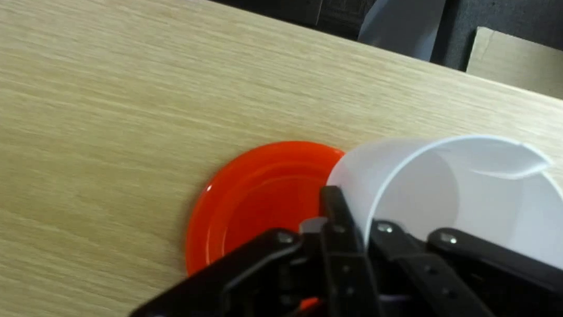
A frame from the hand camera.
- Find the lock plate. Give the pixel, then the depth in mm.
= no lock plate visible
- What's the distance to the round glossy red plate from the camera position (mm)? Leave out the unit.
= 237
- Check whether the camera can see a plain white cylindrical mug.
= yes
